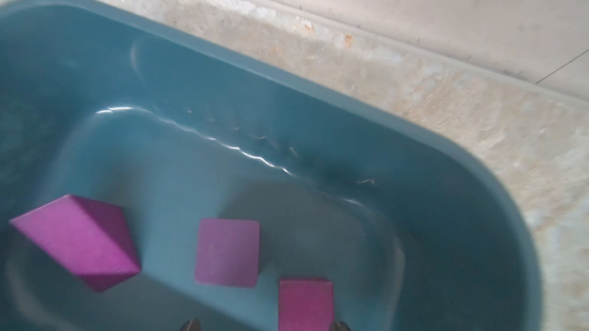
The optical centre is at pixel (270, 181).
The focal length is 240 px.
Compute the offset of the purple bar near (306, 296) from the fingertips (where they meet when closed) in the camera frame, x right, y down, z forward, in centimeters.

(2.1, 0.1, 3.2)

